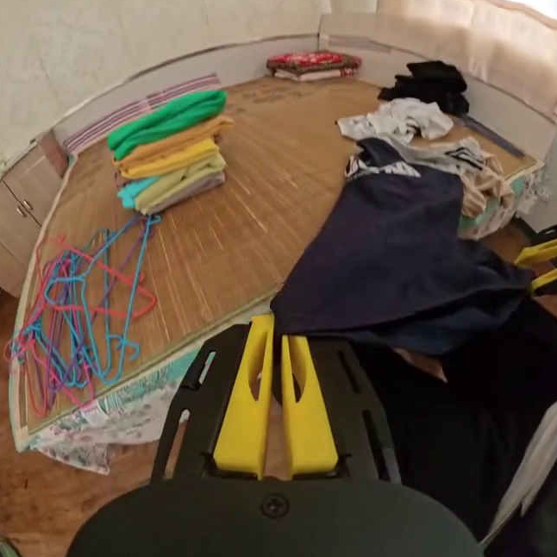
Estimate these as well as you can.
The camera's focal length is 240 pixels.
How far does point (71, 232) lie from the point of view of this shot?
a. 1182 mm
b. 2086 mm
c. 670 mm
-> c
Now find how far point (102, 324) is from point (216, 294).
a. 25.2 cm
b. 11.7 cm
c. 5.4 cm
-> a
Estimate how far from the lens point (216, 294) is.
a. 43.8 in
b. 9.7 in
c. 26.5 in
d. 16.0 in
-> d
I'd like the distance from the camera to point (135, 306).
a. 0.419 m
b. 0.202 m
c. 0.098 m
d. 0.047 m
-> a
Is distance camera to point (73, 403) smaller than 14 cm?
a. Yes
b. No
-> b
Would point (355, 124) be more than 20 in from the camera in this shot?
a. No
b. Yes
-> b
